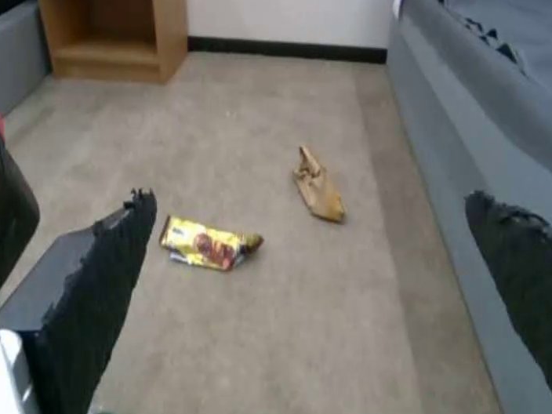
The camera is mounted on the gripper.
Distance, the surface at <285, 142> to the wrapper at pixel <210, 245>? 0.414 m
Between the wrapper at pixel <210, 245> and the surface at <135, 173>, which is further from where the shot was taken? the surface at <135, 173>
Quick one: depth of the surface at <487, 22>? 0.720 m
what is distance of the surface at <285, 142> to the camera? 1.079 m
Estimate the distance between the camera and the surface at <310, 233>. 0.807 m
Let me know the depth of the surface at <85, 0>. 1.486 m
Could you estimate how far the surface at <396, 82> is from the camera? 1.261 m
